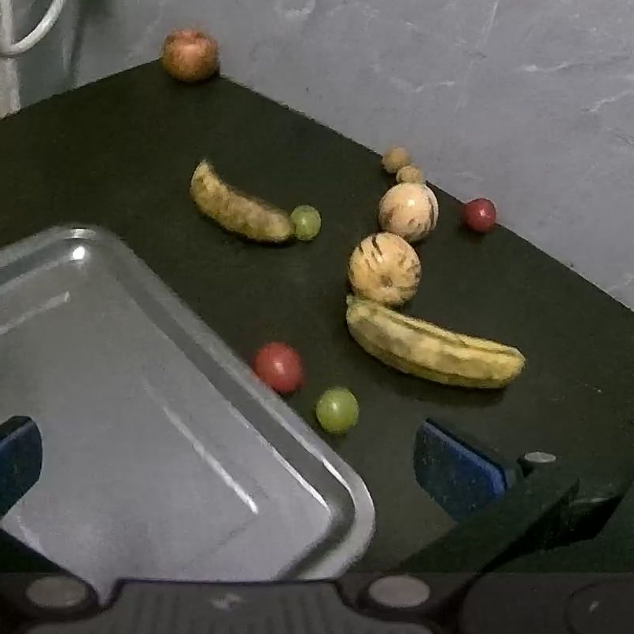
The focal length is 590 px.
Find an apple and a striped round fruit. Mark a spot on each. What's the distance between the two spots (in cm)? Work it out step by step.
Apple: pixel (189, 53), depth ≈ 60.6 cm
Striped round fruit: pixel (383, 269), depth ≈ 39.4 cm
Offset across the image ≈ 28.3 cm
Depth offset = 60.6 - 39.4 = 21.2 cm
Distance = sqrt(offset across the image^2 + depth offset^2) = sqrt(28.3^2 + 21.2^2) = 35.4 cm
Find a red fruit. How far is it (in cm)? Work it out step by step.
Location: (279, 367)
Edges: (260, 348), (300, 388)
Size in pixels = sqrt((300 - 260)^2 + (388 - 348)^2) = 57 px
Real size ≈ 3.5 cm
Depth = focal length * real size / size in pixels = 590 * 3.5 / 57 = 36.2 cm
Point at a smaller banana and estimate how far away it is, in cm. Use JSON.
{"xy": [238, 211], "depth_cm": 44.6}
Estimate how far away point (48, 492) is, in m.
0.301
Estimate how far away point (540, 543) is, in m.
0.075
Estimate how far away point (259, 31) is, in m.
0.600
